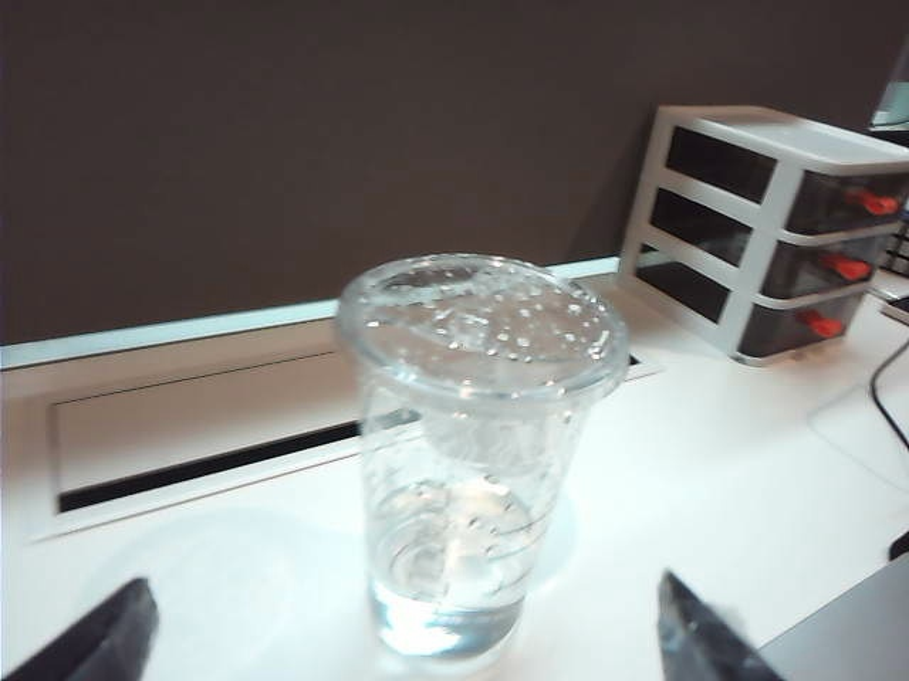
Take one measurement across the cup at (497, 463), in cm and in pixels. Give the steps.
Physical size ≈ 14.7 cm
Opposite edges: (472, 256), (517, 618)
Size in pixels = √((517 − 472)² + (618 − 256)²) = 365 px
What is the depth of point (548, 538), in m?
0.325
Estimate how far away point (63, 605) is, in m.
0.266
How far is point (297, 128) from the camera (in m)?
0.402
